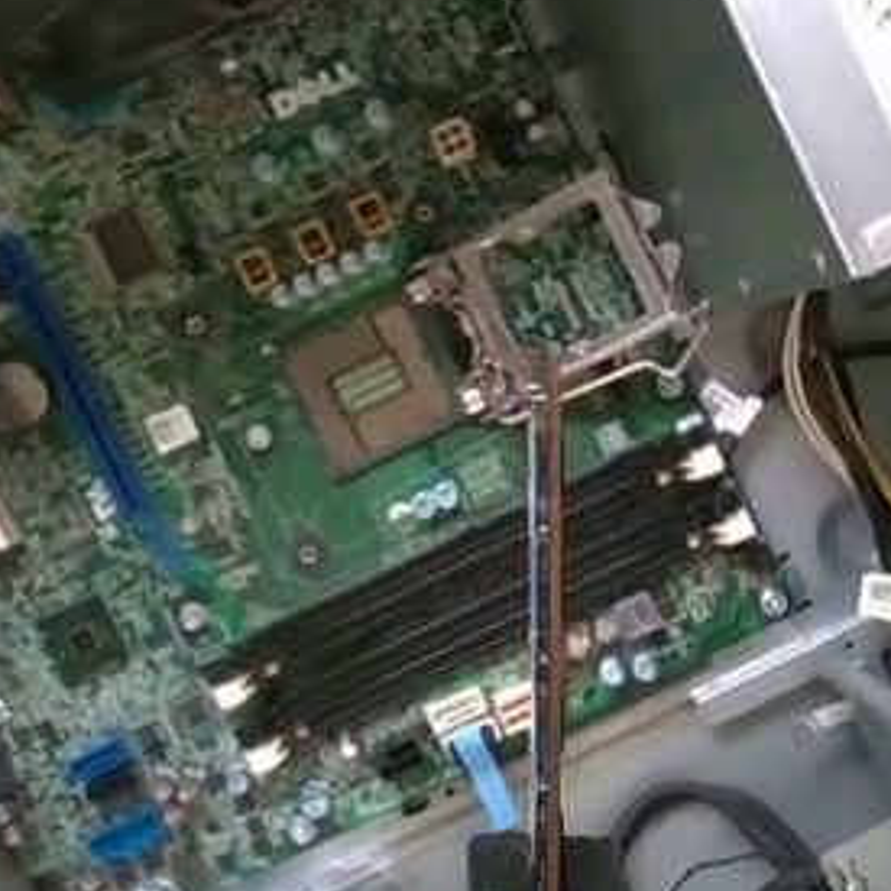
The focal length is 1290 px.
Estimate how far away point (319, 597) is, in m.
0.38
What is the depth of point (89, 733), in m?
0.38
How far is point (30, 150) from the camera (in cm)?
37.2
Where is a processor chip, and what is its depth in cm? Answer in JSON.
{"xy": [370, 387], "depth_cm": 37.7}
